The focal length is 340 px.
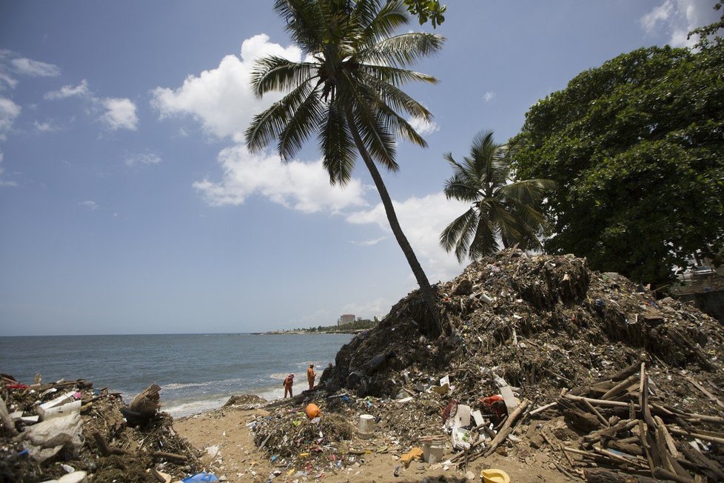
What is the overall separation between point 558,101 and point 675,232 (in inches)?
337

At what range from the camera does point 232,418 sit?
9742 mm

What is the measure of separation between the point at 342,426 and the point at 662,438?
491 cm

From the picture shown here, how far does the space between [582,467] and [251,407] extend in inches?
394

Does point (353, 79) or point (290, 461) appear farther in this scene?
point (353, 79)

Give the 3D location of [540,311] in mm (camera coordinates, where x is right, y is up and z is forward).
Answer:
(4476, -1751, 8531)

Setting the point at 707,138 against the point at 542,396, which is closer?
the point at 542,396

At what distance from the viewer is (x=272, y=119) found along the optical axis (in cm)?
1045

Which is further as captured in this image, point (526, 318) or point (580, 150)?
point (580, 150)

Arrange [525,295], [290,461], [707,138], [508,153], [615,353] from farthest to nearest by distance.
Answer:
[508,153], [707,138], [525,295], [615,353], [290,461]

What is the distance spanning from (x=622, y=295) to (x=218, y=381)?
952 inches

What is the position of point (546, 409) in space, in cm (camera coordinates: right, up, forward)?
(326, -296, 601)

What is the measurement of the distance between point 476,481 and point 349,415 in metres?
3.51

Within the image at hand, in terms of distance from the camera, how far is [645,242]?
11.8 metres

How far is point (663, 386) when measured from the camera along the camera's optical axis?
6.37 metres

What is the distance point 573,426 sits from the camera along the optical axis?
548 centimetres

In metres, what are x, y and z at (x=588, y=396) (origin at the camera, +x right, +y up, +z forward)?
(3.89, -2.66, 5.84)

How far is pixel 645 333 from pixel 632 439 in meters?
4.12

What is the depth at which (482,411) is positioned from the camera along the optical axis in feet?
20.8

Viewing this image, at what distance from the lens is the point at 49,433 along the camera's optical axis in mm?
4281

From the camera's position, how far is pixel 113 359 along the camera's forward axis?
129ft

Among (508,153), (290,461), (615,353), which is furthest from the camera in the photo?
(508,153)

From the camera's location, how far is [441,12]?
10.00 ft
